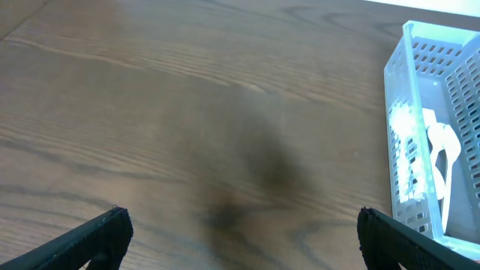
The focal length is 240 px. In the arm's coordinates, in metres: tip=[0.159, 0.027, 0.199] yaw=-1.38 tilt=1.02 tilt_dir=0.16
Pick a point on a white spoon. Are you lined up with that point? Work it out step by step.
White spoon: pixel (452, 146)
Spot straight below the gripper: (232, 265)
Error right in the picture ≈ 0.312 m
Error up in the picture ≈ 0.151 m
Picture right, in the arm's axes = (cos(yaw), sin(yaw)) = (cos(-1.38), sin(-1.38)) = (0.190, -0.982)
Picture up, in the arm's axes = (-sin(yaw), cos(yaw)) = (0.982, 0.190)
Move = error right * picture right + error up * picture up = 0.312 * (0.190, -0.982) + 0.151 * (0.982, 0.190) = (0.208, -0.278) m
New position = tip + move = (0.159, 0.027) + (0.208, -0.278) = (0.367, -0.251) m
Length of the move = sqrt(0.208^2 + (-0.278)^2) = 0.347 m
Lined up (within 0.02 m)? 0.347 >= 0.02, so no
